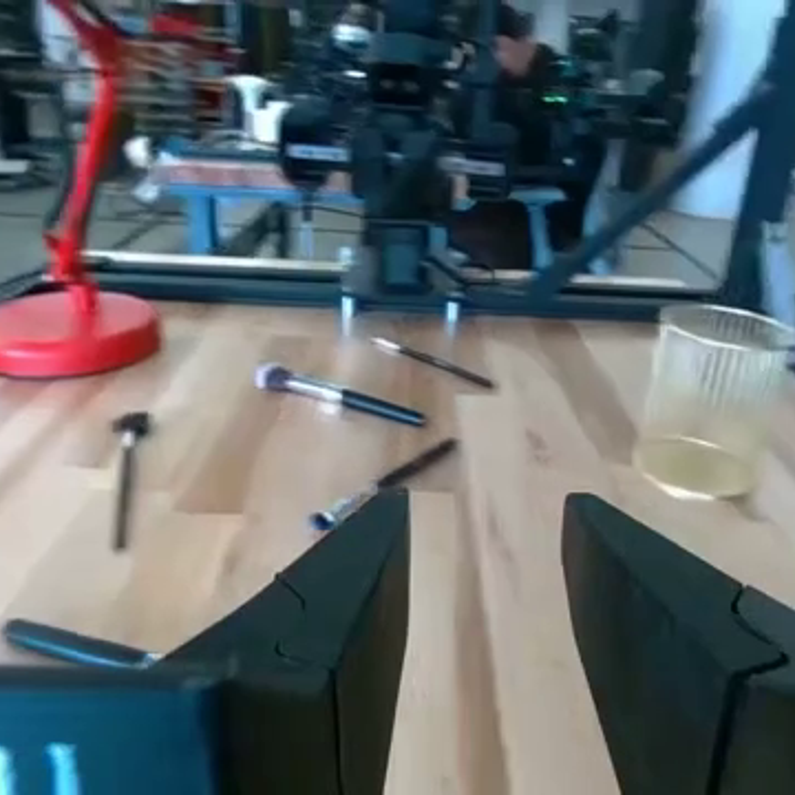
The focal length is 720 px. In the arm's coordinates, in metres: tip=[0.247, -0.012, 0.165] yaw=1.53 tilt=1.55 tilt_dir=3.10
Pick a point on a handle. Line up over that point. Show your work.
Handle: at (40, 639)
Going straight down, the gripper lands: below the picture
Offset right in the picture ~ -0.170 m
Offset up in the picture ~ 0.147 m
Picture right, in the arm's axes = (cos(yaw), sin(yaw)) = (cos(1.53), sin(1.53)) = (0.041, 0.999)
Picture up, in the arm's axes = (-sin(yaw), cos(yaw)) = (-0.999, 0.041)
Move = offset right * picture right + offset up * picture up = -0.170 * (0.041, 0.999) + 0.147 * (-0.999, 0.041) = (-0.154, -0.164) m
Target = tip + move = (0.247, -0.012) + (-0.154, -0.164) = (0.093, -0.176) m
Length of the move = sqrt((-0.154)**2 + (-0.164)**2) = 0.225 m
Lined up before the move (within 0.02 m)? 0.225 >= 0.02, so no
